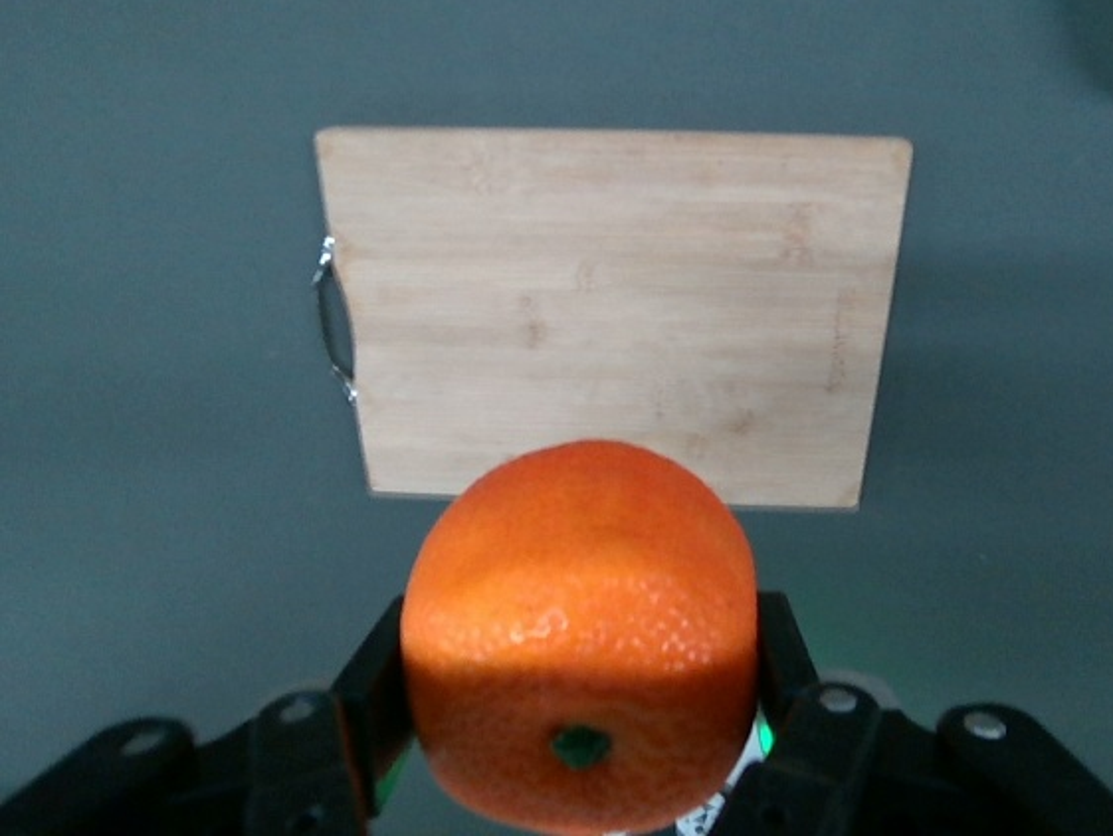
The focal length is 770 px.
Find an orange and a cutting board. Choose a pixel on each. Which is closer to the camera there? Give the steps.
Orange: pixel (579, 619), depth ≈ 11.5 cm
Cutting board: pixel (676, 292), depth ≈ 45.5 cm
Depths: 11.5 < 45.5
Closer to the camera: orange
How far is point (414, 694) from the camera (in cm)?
12.7
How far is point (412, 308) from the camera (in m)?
0.467
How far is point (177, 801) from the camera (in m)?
0.101
